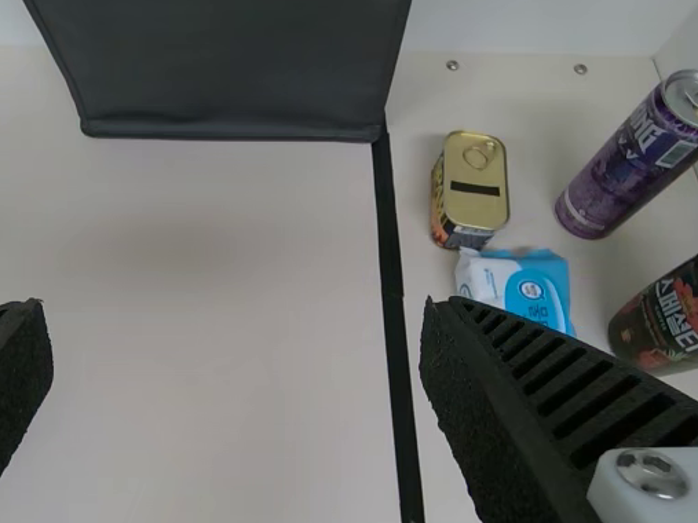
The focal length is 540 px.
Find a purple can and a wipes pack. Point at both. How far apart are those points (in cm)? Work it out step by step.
Purple can: at (667, 134), depth ≈ 38.1 cm
Wipes pack: at (526, 285), depth ≈ 42.3 cm
Gap in the image plane ≈ 13.6 cm
Depth gap = 42.3 − 38.1 = 4.2 cm
Distance = √(gap in the image plane² + depth gap²) = √(13.6² + 4.2²) = 14.2 cm
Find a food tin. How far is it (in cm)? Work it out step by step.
Location: (471, 196)
Opposite edges: (470, 132), (470, 247)
Size in pixels = 247 − 132 = 115 px
True size ≈ 10.8 cm
Depth = focal length × true size / size in pixels = 540 × 10.8 / 115 = 50.7 cm
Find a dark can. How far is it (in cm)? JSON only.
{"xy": [664, 328], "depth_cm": 39.5}
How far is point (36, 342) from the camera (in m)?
0.11
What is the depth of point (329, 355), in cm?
45.1
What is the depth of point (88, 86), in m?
0.49
